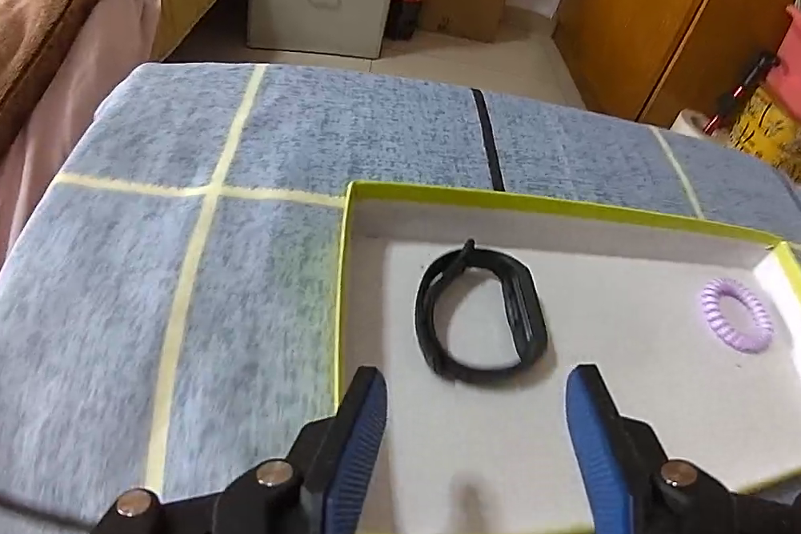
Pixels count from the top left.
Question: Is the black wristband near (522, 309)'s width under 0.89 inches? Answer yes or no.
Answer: no

